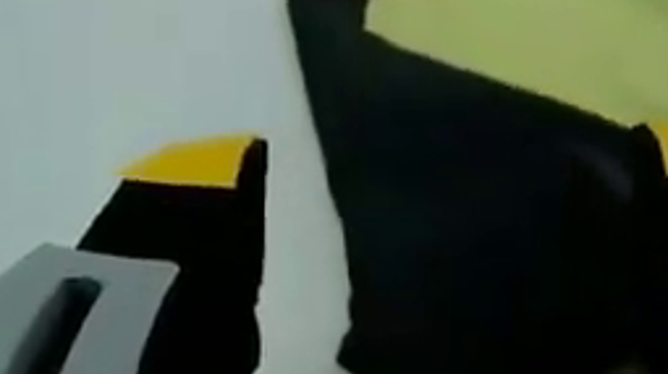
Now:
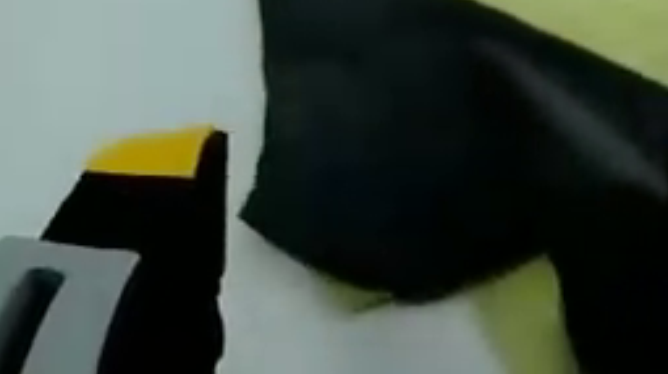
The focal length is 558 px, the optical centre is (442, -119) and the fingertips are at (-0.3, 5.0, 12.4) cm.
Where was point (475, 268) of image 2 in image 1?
out of view
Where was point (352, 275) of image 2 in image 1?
out of view
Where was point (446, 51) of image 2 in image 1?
[521, 156]
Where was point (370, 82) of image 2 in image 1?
[447, 199]
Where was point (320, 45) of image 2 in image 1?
[383, 157]
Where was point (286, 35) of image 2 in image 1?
[346, 147]
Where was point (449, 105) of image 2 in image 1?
[531, 218]
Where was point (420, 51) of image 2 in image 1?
[494, 159]
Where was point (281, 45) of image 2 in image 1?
[342, 160]
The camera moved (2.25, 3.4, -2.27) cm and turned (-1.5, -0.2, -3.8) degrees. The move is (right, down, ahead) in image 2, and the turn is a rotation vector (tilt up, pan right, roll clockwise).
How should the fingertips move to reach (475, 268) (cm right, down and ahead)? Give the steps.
Match in image 1: out of view, so can't triangulate
Depth by eye ≈ 14.5 cm
Right of the camera ≈ 1.1 cm
Down from the camera ≈ 12.2 cm
Offset = (right, down, depth) − fingertips = (1.1, 12.2, 14.5) − (-0.3, 5.0, 12.4) = (1.4, 7.2, 2.1) cm
Would the fingertips close on that exact spot? no
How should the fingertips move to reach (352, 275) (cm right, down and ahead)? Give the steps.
Match in image 1: out of view, so can't triangulate
Depth by eye ≈ 14.0 cm
Right of the camera ≈ -2.8 cm
Down from the camera ≈ 12.3 cm
Offset = (right, down, depth) − fingertips = (-2.8, 12.3, 14.0) − (-0.3, 5.0, 12.4) = (-2.5, 7.3, 1.6) cm
Would the fingertips close on that exact spot? no
